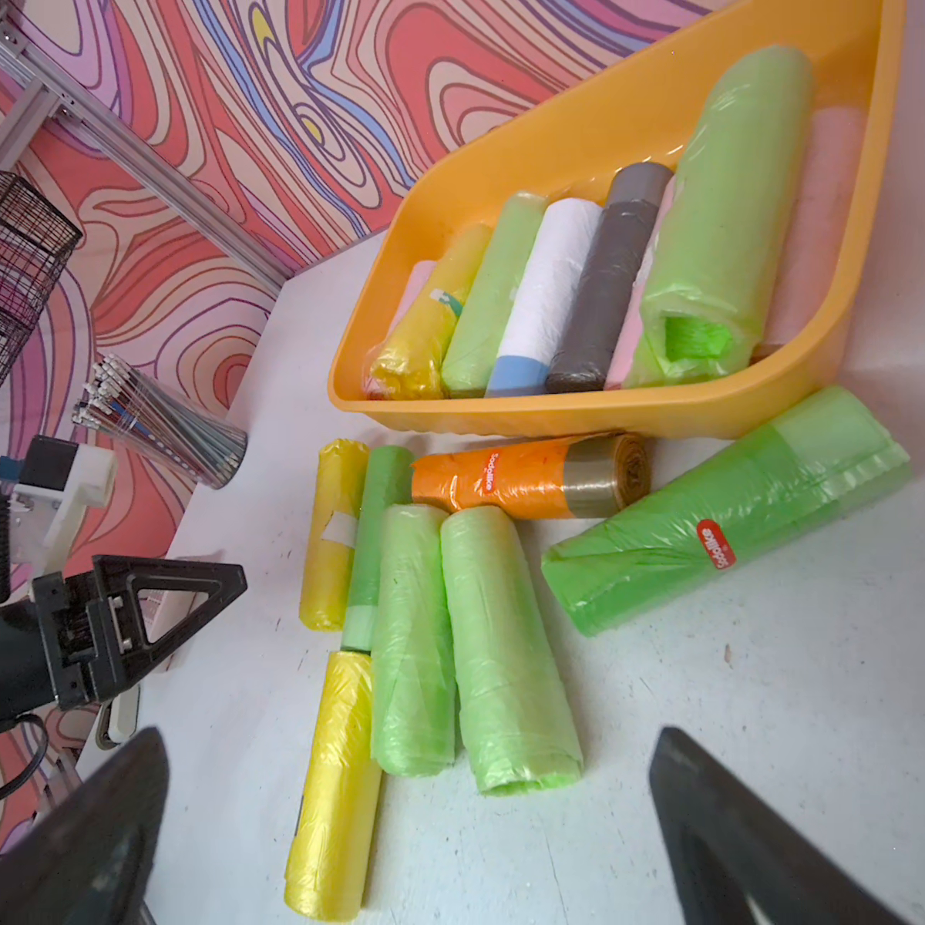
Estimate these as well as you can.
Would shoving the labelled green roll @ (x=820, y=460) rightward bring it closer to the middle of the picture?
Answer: No.
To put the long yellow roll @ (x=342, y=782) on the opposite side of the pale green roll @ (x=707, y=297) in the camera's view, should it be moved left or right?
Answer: Right.
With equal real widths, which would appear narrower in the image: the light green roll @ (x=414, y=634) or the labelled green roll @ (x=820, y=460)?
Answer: The light green roll.
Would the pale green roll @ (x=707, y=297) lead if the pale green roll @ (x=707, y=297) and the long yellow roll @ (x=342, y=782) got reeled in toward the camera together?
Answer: Yes.
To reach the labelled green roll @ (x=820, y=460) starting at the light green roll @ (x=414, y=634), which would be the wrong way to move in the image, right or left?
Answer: Left.
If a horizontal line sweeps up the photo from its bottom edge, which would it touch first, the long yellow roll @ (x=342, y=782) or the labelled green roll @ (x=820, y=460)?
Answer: The long yellow roll.
